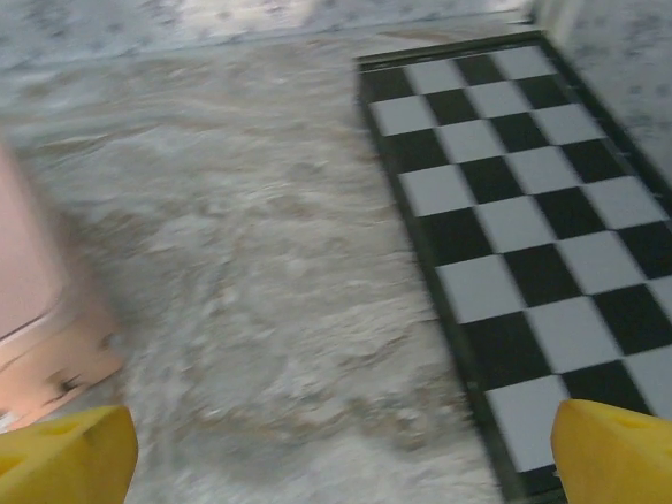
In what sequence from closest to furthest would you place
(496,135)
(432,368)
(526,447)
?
(526,447) → (432,368) → (496,135)

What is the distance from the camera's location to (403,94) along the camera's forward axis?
37.0 cm

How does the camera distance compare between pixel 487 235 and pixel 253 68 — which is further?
pixel 253 68

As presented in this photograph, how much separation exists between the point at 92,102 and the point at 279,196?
0.226m

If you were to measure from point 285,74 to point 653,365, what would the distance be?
0.391 meters

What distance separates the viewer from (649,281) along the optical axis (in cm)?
26.9

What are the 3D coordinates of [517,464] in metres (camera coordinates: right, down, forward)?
(0.089, 0.105, 0.218)

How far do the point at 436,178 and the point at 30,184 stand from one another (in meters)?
0.263

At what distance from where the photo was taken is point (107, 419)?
0.280 feet

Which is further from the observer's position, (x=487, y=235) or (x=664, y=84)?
(x=664, y=84)

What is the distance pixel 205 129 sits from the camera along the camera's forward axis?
1.353 feet

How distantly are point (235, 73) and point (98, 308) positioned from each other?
0.292m

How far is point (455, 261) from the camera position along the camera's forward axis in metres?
0.282

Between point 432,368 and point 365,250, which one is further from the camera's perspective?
point 365,250

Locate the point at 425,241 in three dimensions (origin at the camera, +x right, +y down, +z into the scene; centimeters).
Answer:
(5.8, -0.7, 29.2)

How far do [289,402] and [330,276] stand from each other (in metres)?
0.092

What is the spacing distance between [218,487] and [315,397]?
74 mm

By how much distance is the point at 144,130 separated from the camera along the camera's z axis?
413 millimetres

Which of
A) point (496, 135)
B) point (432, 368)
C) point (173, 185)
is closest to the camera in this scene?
point (432, 368)

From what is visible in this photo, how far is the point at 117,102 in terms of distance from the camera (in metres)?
0.435

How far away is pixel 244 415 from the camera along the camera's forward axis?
27.4cm

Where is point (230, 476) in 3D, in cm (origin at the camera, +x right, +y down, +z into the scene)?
(-6.0, 12.9, 25.5)

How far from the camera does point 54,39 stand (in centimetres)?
47.7
